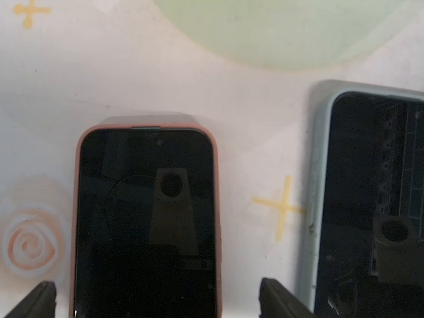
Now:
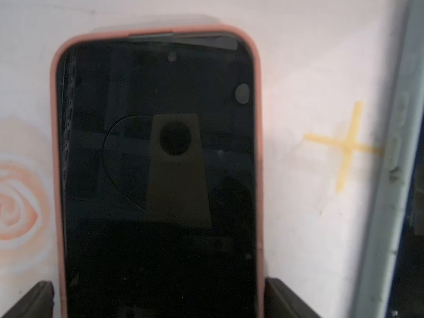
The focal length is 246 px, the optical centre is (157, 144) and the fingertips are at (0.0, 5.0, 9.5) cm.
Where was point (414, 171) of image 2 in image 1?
[323, 226]
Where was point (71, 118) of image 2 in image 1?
[87, 179]
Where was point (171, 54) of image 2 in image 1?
[158, 140]
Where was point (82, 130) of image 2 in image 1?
[94, 188]
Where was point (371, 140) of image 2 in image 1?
[298, 203]
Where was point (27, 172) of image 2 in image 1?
[50, 217]
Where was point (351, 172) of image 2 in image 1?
[286, 226]
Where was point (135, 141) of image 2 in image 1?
[132, 198]
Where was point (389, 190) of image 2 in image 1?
[309, 240]
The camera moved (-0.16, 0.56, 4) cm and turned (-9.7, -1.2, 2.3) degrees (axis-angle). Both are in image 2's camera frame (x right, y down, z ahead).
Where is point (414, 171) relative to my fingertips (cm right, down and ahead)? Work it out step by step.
Same point in image 1: (323, 226)
Lens distortion: small
Corrected for the turn = (323, 226) rotated by (9.7, 1.2, -2.3) degrees = (326, 176)
Disparity in x = 326 - 414 = -88 px
Pixels from centre = 326 - 157 = 169 px
Depth = (focal length * move right - pixels from centre * move ahead) / disparity = (246 * (-0.16) - 169 * 4) / (-88) = (-39.36 - 676) / (-88) = -715.36 / (-88) = 8.1 cm
Right of the camera = (x - centre x) * depth / focal length = (414 - 157) * 8.1 / 246 = 8.5 cm
Down from the camera = (y - centre y) * depth / focal length = (171 - 144) * 8.1 / 246 = 0.9 cm
Offset = (right, down, depth) - fingertips = (8.5, 0.9, 8.1) - (0.0, 5.0, 9.5) = (8.5, -4.1, -1.4) cm
Is that point where the fingertips would close? no
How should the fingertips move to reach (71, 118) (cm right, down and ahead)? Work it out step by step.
Same point in image 1: (87, 179)
Lens distortion: small
Corrected for the turn = (87, 179) rotated by (9.7, 1.2, -2.3) degrees = (94, 140)
Disparity in x = 94 - 71 = 23 px
Pixels from centre = 94 - 157 = -63 px
Depth = (focal length * move right - pixels from centre * move ahead) / disparity = (246 * (-0.16) - (-63) * 4) / 23 = (-39.36 - (-252)) / 23 = 212.64 / 23 = 9.2 cm
Right of the camera = (x - centre x) * depth / focal length = (71 - 157) * 9.2 / 246 = -3.2 cm
Down from the camera = (y - centre y) * depth / focal length = (118 - 144) * 9.2 / 246 = -1.0 cm
Offset = (right, down, depth) - fingertips = (-3.2, -1.0, 9.2) - (0.0, 5.0, 9.5) = (-3.2, -6.0, -0.3) cm
Is that point where the fingertips would close? no
